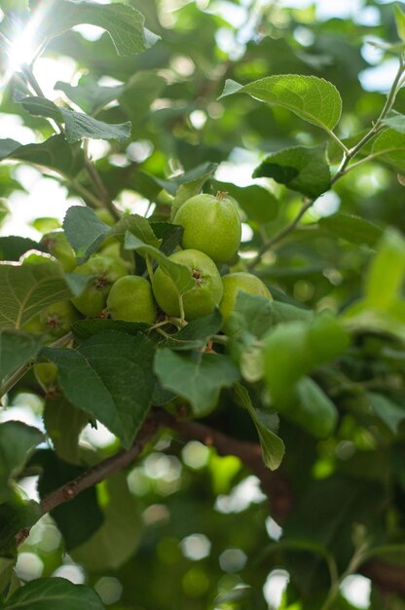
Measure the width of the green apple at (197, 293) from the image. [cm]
3.8 centimetres
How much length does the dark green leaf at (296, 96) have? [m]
0.069 metres
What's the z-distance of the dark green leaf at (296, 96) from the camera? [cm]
67.7 centimetres
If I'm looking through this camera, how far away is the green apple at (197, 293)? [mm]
632 millimetres
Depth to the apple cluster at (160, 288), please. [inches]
25.1 inches
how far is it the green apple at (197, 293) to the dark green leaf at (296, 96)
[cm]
13.8 centimetres
